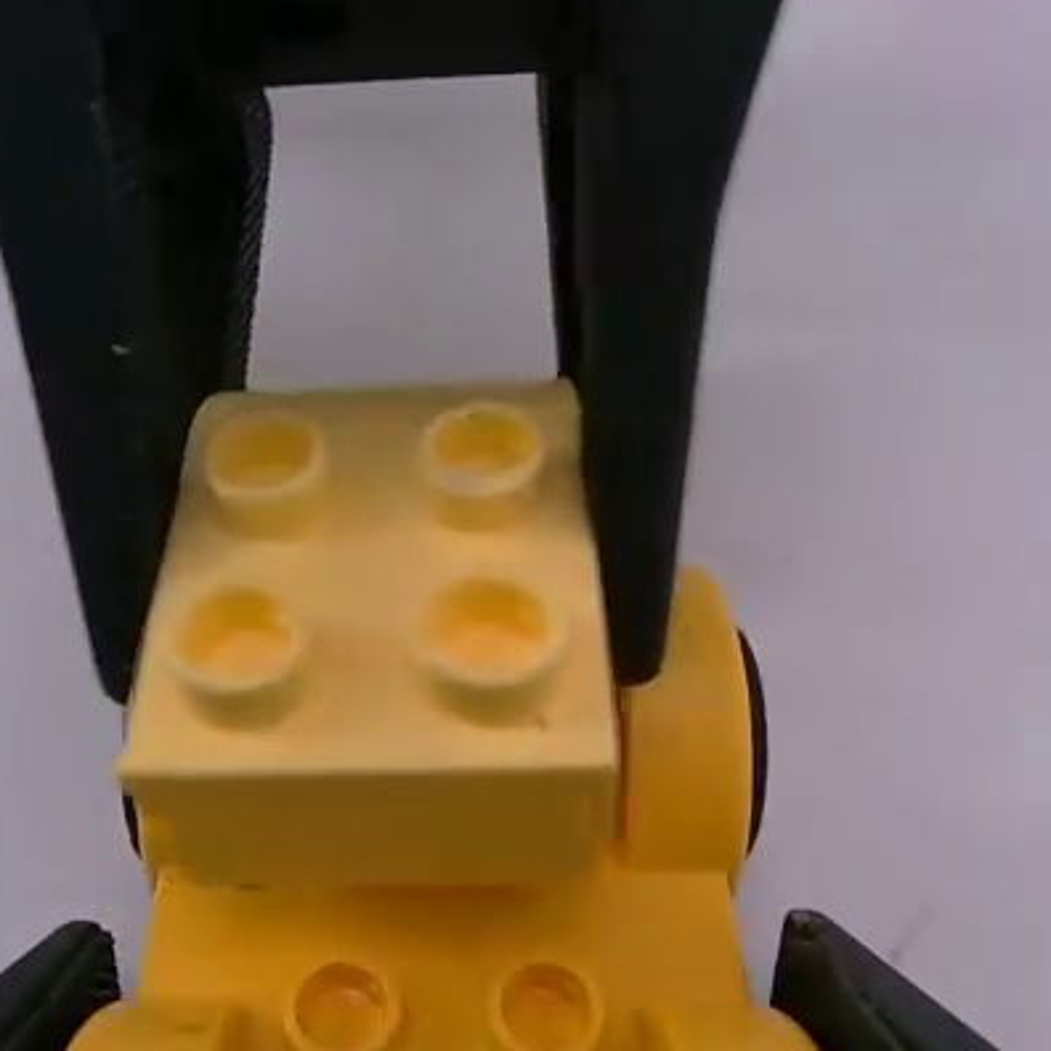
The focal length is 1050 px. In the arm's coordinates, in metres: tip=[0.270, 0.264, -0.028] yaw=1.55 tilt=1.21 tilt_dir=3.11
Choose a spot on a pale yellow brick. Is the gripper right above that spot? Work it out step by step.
Pale yellow brick: at (380, 667)
Where the gripper would land: (440, 977)
Offset right in the image ≈ -0.005 m
Offset up in the image ≈ 0.007 m
Image right, in the arm's axes = (cos(yaw), sin(yaw)) = (cos(1.55), sin(1.55)) = (0.021, 1.000)
Image up, in the arm's axes = (-sin(yaw), cos(yaw)) = (-1.000, 0.021)
Move = offset right × image right + offset up × image up = -0.005 × (0.021, 1.000) + 0.007 × (-1.000, 0.021) = (-0.007, -0.005) m
New position = tip + move = (0.270, 0.264) + (-0.007, -0.005) = (0.263, 0.259) m
Distance to move = √((-0.007)² + (-0.005)²) = 0.009 m
Lined up (within 0.02 m)? 0.009 < 0.02, so yes
